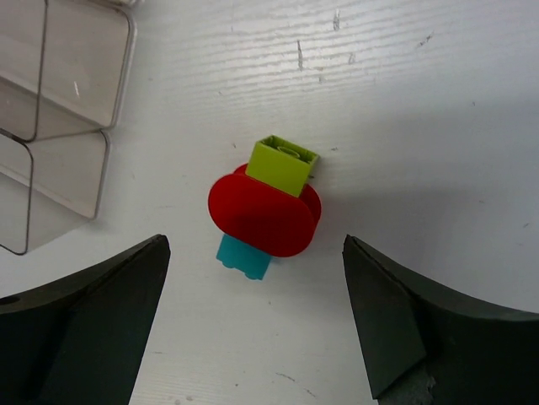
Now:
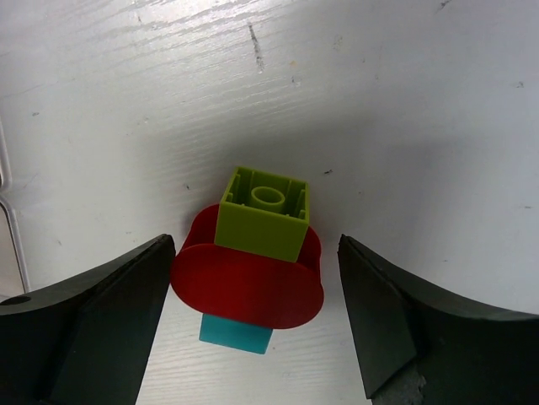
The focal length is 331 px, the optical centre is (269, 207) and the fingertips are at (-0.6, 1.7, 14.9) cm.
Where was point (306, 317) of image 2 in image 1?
[298, 248]
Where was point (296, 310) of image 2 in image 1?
[292, 239]
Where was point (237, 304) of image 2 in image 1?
[249, 227]
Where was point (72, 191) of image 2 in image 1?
[155, 137]
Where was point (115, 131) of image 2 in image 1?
[197, 99]
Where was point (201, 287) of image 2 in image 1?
[227, 208]
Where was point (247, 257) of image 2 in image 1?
[264, 187]
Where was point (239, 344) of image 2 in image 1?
[244, 267]
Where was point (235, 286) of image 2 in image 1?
[251, 211]
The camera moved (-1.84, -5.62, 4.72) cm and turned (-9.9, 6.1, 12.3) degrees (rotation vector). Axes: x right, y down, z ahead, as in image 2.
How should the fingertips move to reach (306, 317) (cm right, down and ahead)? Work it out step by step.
In image 1: (298, 248)
Lens distortion: small
With the camera's turn undone = (298, 248) rotated by (9.9, -6.1, -12.3) degrees = (265, 188)
Parallax in y = 188 − 317 = -129 px
Pixels from centre = 188 − 207 = -19 px
Depth = (focal length × move down − pixels from centre × move ahead) ÷ parallax = (331 × (-5.62) − (-19) × 4.72) ÷ (-129) = (-1860.22 − (-89.68)) ÷ (-129) = -1770.54 ÷ (-129) = 13.7 cm
Right of the camera = (x − centre x) × depth ÷ focal length = (306 − 269) × 13.7 ÷ 331 = 1.5 cm
Down from the camera = (y − centre y) × depth ÷ focal length = (317 − 207) × 13.7 ÷ 331 = 4.6 cm
Offset = (right, down, depth) − fingertips = (1.5, 4.6, 13.7) − (-0.6, 1.7, 14.9) = (2.1, 2.9, -1.2) cm
Between the fingers? maybe
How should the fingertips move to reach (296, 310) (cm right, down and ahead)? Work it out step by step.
In image 1: (292, 239)
Lens distortion: small
With the camera's turn undone = (292, 239) rotated by (9.9, -6.1, -12.3) degrees = (257, 180)
Parallax in y = 180 − 310 = -130 px
Pixels from centre = 180 − 207 = -27 px
Depth = (focal length × move down − pixels from centre × move ahead) ÷ parallax = (331 × (-5.62) − (-27) × 4.72) ÷ (-130) = (-1860.22 − (-127.44)) ÷ (-130) = -1732.78 ÷ (-130) = 13.3 cm
Right of the camera = (x − centre x) × depth ÷ focal length = (296 − 269) × 13.3 ÷ 331 = 1.1 cm
Down from the camera = (y − centre y) × depth ÷ focal length = (310 − 207) × 13.3 ÷ 331 = 4.1 cm
Offset = (right, down, depth) − fingertips = (1.1, 4.1, 13.3) − (-0.6, 1.7, 14.9) = (1.7, 2.4, -1.6) cm
Between the fingers? maybe
